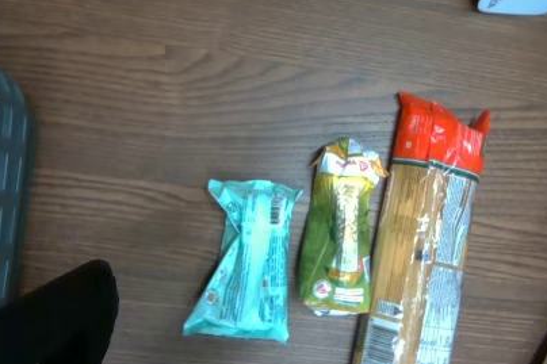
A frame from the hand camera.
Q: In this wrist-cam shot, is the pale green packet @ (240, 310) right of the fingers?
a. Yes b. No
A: b. No
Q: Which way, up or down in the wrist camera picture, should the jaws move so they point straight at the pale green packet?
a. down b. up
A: a. down
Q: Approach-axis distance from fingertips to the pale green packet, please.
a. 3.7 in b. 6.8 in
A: b. 6.8 in
